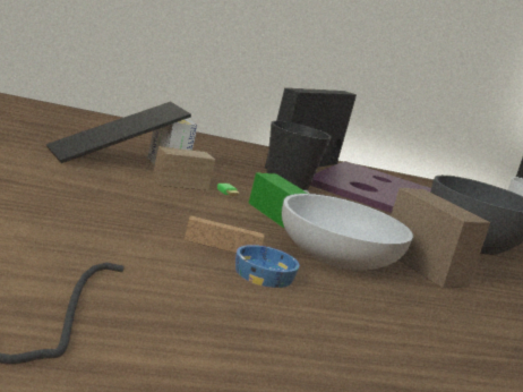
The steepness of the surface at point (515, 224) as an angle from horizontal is 83°.
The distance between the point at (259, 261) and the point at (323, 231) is 70 mm.
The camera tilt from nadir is 75°.
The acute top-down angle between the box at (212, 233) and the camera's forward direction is 89°.
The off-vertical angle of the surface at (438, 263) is 0°.
